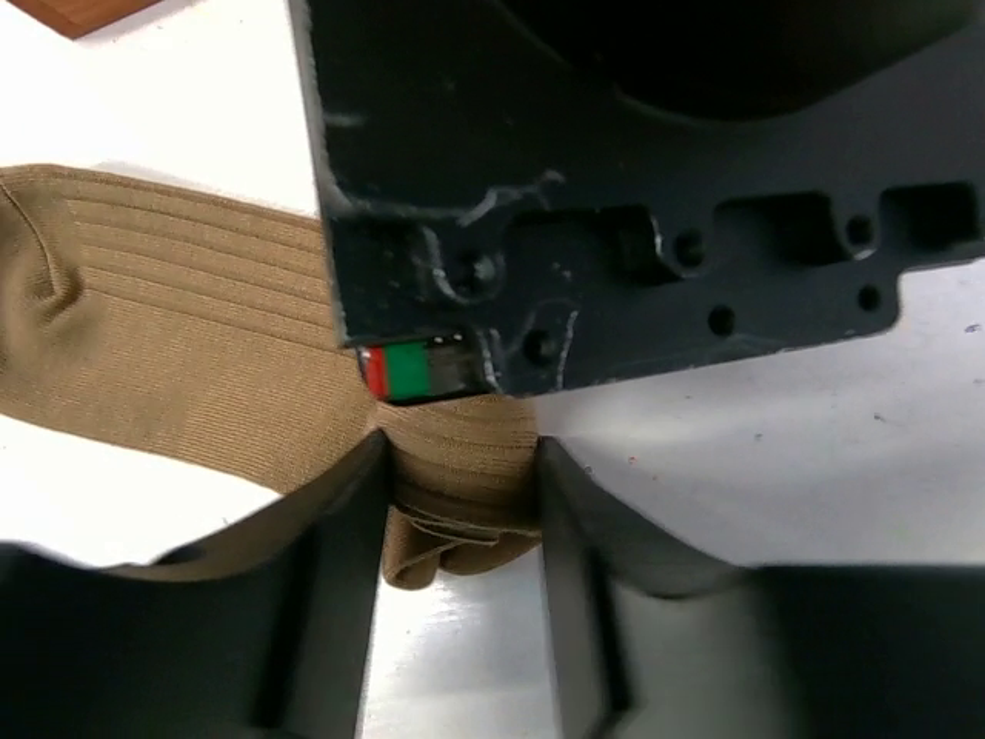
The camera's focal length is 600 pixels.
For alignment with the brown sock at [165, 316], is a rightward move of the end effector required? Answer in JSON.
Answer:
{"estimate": false}
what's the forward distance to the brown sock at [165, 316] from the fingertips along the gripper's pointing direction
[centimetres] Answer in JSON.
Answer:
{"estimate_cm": 4.7}
